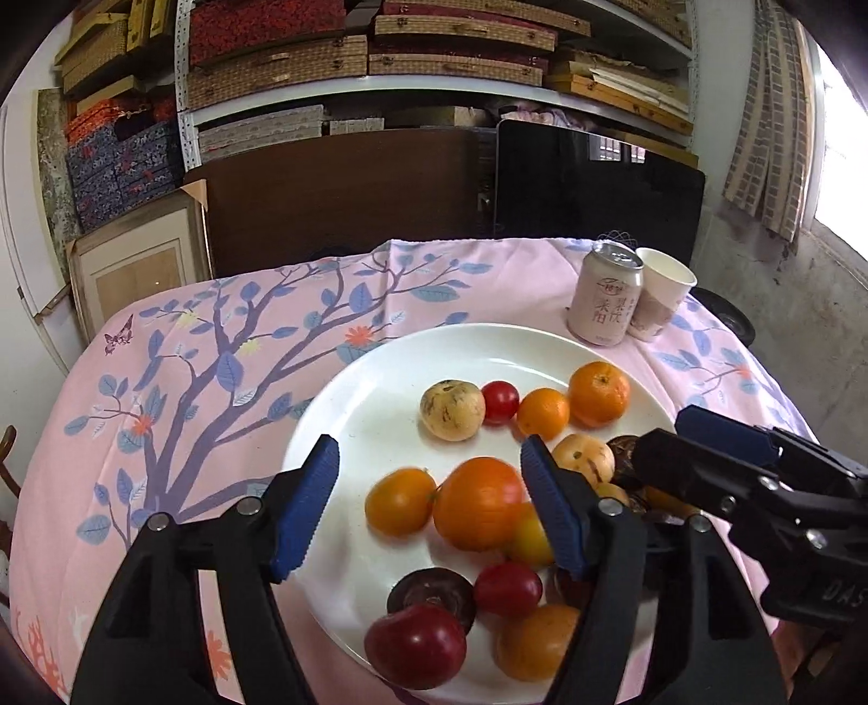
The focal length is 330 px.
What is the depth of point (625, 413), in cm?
21.8
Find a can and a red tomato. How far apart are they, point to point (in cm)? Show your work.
Can: pixel (610, 277), depth ≈ 25.9 cm
Red tomato: pixel (502, 397), depth ≈ 21.6 cm
Offset in the image plane ≈ 14.9 cm
Depth offset = 25.9 - 21.6 = 4.3 cm
Total distance = √(offset in the image plane² + depth offset²) = √(14.9² + 4.3²) = 15.5 cm
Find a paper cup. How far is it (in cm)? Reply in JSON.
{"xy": [667, 282], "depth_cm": 25.4}
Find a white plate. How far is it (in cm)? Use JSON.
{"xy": [369, 407], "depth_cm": 22.3}
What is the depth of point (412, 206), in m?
0.920
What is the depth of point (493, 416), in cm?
21.7
